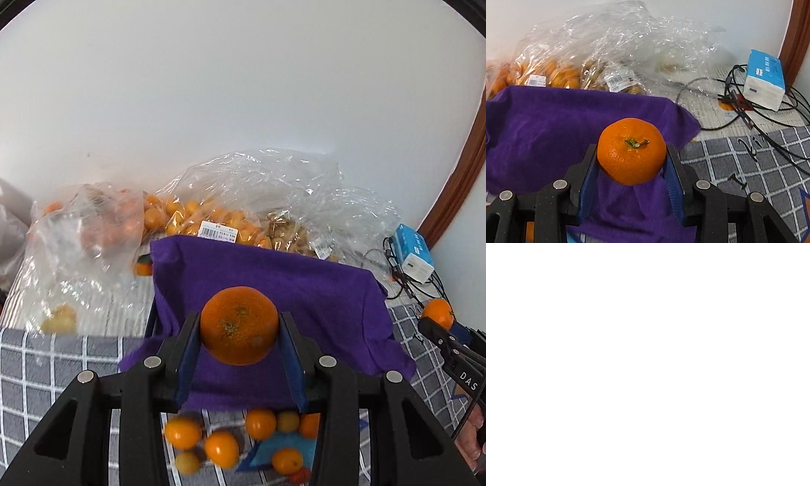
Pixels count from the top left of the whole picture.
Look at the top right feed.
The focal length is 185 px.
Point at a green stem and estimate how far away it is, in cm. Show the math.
Pixel: (632, 143)
Endpoints: (625, 142), (645, 144)
Apparent size = sqrt((645 - 625)^2 + (144 - 142)^2) = 20 px
Real size ≈ 1.1 cm
Distance = focal length * real size / apparent size = 185 * 1.1 / 20 = 10.2 cm
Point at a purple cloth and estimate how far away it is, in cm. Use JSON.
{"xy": [556, 126], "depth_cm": 29.3}
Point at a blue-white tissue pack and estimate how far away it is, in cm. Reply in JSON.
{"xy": [764, 79], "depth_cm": 28.3}
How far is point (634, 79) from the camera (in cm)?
32.5
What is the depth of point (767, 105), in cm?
30.0
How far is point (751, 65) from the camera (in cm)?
32.6
